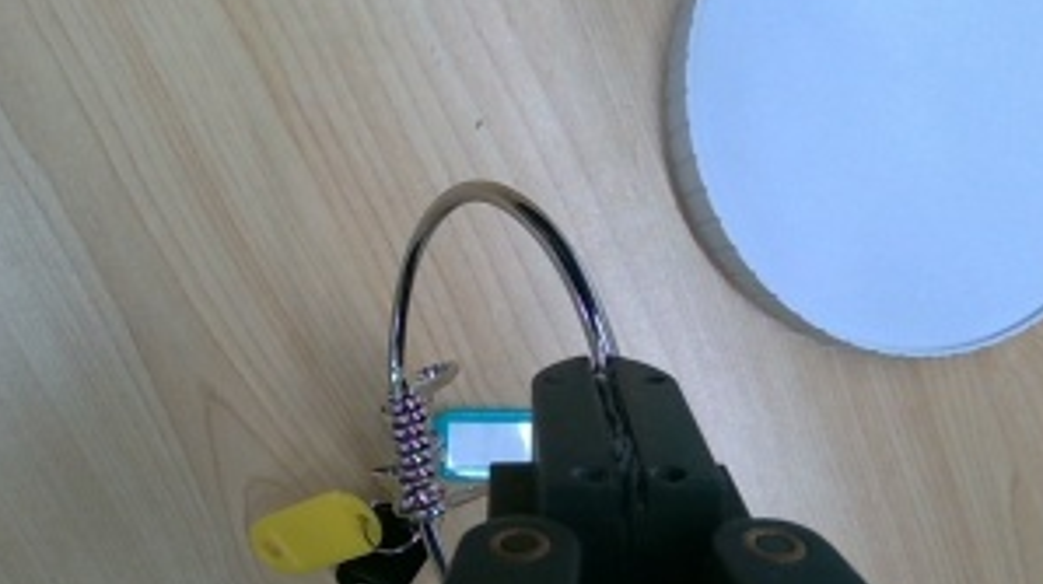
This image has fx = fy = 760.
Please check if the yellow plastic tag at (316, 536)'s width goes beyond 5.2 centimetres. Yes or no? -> No.
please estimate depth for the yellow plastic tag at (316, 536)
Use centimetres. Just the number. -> 21.6
